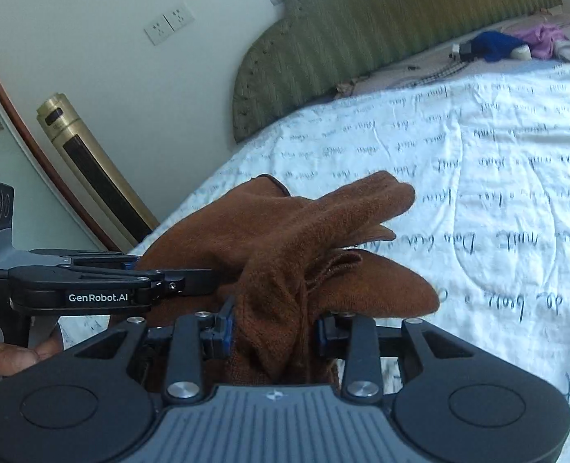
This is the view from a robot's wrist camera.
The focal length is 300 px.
How far does the spot at pixel column 333, row 105 lie from the point of view of this shot?

66.2 cm

Is it more than 200 cm from the camera to the spot at pixel column 260, row 148?

No

Let me know the depth of the spot at pixel column 287, row 322.

10.9 cm

Looking at this photo, is the spot at pixel column 271, row 17 farther from the camera than the spot at pixel column 107, row 445?

Yes

Estimate the camera's range to the spot at pixel column 338, row 320.

10.2 cm

